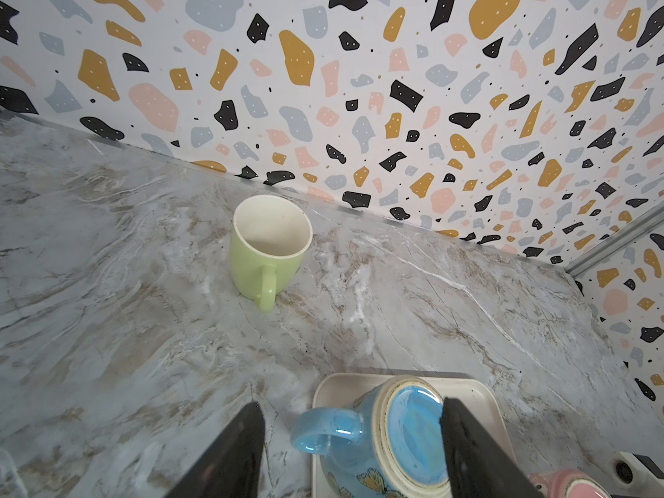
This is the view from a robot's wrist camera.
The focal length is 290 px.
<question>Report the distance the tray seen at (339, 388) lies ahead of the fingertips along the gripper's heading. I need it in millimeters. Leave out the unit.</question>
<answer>174</answer>
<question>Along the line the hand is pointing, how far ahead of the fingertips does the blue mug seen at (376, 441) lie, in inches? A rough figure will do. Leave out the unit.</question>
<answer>3</answer>
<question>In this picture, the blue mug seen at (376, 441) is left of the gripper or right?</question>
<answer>right</answer>
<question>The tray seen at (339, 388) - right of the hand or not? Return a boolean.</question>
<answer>false</answer>
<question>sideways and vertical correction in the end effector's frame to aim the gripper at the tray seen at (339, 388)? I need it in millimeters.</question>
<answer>left by 16, then down by 192</answer>
